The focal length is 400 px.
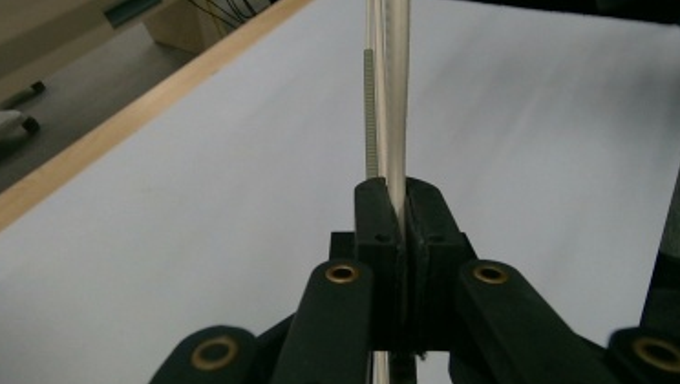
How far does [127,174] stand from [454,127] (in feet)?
1.09

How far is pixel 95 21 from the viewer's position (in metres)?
1.32

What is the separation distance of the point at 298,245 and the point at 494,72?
0.28 m

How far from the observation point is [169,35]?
1886 mm

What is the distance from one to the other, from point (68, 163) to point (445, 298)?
52.0 centimetres

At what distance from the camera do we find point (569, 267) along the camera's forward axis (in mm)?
265

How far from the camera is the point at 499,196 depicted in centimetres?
31.5

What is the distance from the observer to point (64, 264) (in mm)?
348

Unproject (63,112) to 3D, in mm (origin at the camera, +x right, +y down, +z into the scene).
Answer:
(-1170, -337, 1703)

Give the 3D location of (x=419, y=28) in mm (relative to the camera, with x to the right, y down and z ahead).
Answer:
(102, -210, 503)

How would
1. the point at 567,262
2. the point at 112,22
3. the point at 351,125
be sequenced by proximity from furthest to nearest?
the point at 112,22, the point at 351,125, the point at 567,262

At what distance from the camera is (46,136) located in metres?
1.60

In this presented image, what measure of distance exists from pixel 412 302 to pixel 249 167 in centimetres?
32.6

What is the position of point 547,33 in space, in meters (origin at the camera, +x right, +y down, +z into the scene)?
(0.241, -0.183, 0.447)

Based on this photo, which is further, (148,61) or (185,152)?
(148,61)

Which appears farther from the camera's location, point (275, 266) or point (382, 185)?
point (275, 266)

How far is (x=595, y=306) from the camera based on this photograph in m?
0.25

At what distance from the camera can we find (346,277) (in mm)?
74

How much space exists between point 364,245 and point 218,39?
6.116ft

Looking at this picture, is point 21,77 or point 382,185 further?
point 21,77

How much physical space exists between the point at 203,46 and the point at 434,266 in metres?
1.91

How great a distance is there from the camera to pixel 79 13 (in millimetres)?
1276

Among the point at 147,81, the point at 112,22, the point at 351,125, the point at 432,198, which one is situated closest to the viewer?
the point at 432,198
